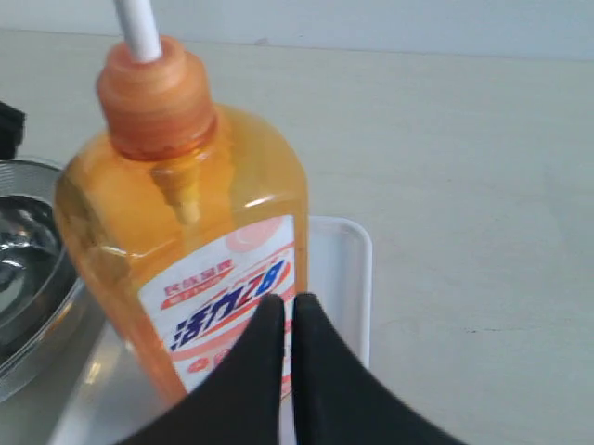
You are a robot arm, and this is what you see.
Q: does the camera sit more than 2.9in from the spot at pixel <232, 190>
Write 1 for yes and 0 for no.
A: 1
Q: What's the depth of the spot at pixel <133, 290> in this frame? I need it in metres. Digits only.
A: 0.162
